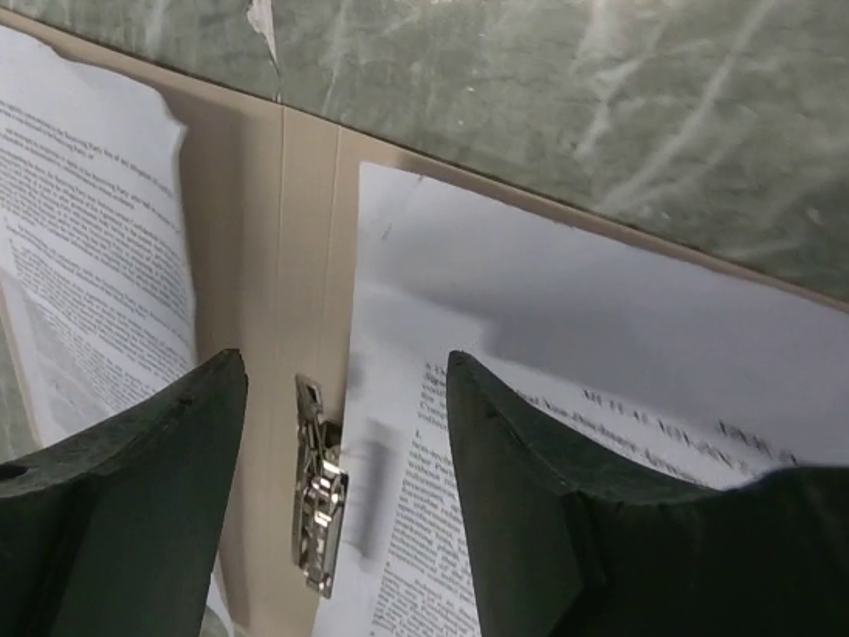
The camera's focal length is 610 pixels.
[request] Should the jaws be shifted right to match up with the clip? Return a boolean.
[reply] false
